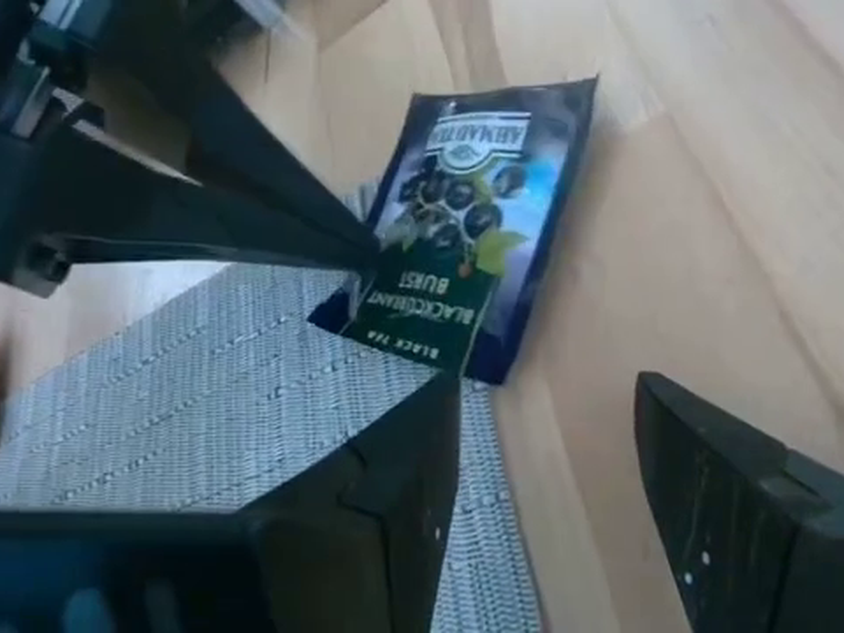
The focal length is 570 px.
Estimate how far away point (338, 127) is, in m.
0.19
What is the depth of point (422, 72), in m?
0.17
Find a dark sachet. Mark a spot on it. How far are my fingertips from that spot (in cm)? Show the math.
Where the fingertips would meet: at (552, 409), depth ≈ 10.9 cm
Dark sachet: at (475, 185), depth ≈ 13.9 cm
Ahead = object depth - fingertip depth = 13.9 - 10.9 = 3.0 cm
Right of the fingertips ≈ -1.6 cm
Down from the fingertips ≈ -4.9 cm
Distance = √(ahead² + right² + down²) = √(3.0² + (-1.6)² + (-4.9)²) = 6.0 cm
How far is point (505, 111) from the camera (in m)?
0.14
